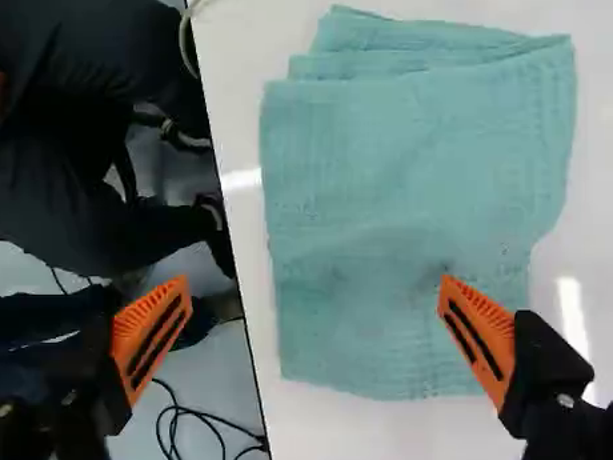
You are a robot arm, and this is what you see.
Depth-wise, which is further back, point (307,439) or the towel at (417,174)?
point (307,439)
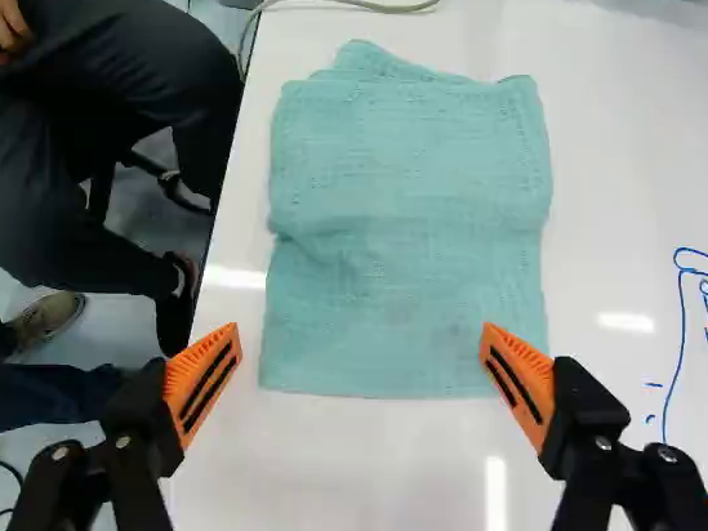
Depth-wise, which is further back, the towel at (408,199) or the white table at (653,187)?
the white table
